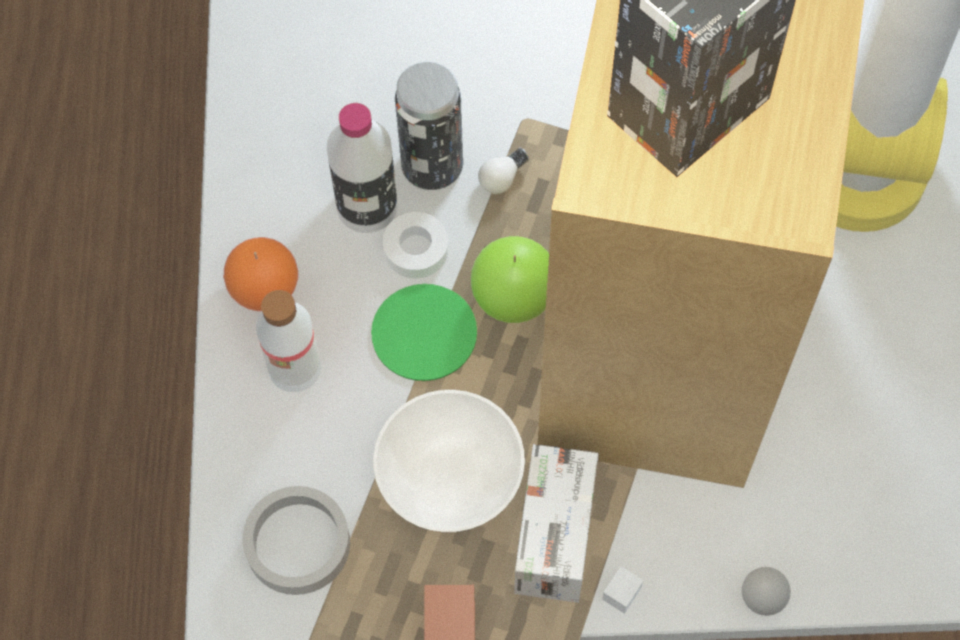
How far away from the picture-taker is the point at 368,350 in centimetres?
163.4

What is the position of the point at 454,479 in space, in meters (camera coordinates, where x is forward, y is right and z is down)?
(1.573, -0.023, 0.147)

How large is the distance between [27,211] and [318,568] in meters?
1.280

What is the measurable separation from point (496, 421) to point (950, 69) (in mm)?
619

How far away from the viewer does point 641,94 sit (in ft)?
3.750

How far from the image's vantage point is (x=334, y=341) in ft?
5.376

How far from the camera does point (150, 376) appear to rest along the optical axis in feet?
8.233

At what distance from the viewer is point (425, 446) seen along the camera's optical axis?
1.586 meters

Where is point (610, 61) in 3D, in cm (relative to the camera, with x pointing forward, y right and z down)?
(122.6, 9.4, -18.5)

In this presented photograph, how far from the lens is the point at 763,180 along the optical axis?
3.881 feet

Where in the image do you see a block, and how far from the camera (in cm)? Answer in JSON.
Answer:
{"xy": [622, 589], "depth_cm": 150.8}

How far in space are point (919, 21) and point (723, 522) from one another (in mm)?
475

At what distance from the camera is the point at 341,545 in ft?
5.005

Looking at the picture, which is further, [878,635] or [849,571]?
[878,635]

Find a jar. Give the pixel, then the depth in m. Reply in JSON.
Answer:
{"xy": [429, 125], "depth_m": 1.594}

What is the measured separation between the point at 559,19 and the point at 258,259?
0.435 metres

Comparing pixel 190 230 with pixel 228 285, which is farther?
pixel 190 230

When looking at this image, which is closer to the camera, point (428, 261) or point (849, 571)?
point (849, 571)

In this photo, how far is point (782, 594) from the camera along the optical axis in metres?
1.489
